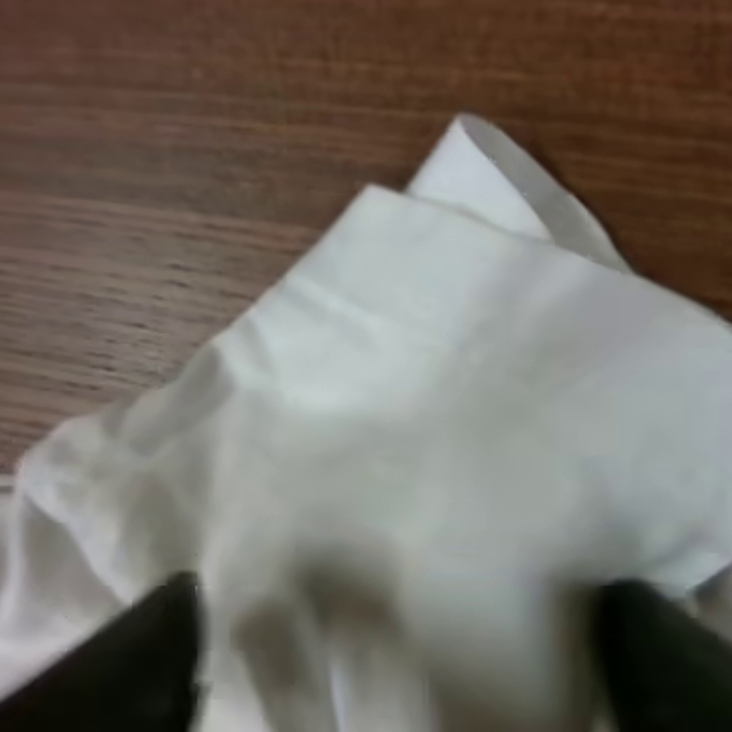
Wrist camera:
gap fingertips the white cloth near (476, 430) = 0.032 metres
